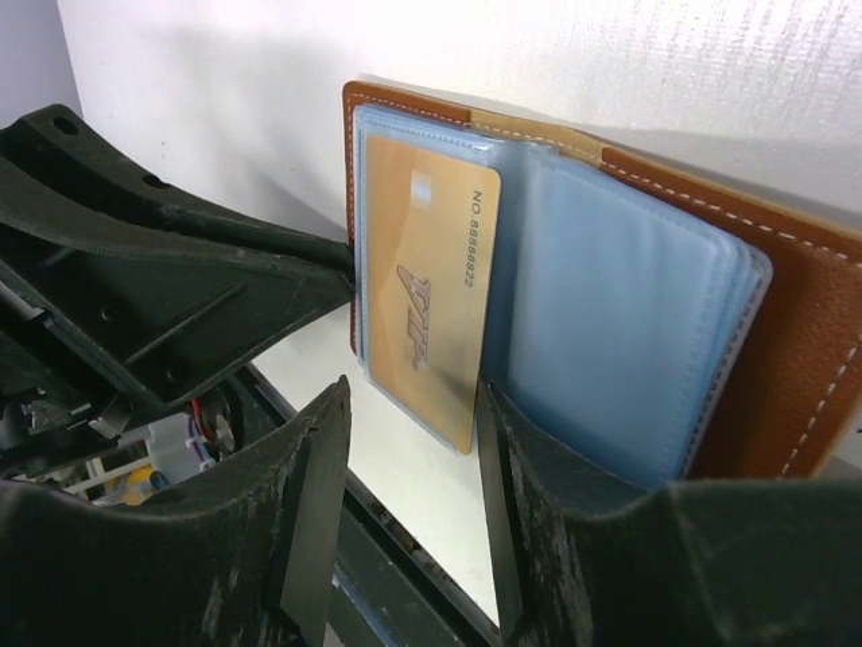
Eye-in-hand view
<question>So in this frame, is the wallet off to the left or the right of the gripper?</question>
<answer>Right.</answer>
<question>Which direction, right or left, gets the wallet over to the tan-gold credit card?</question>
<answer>Left.</answer>
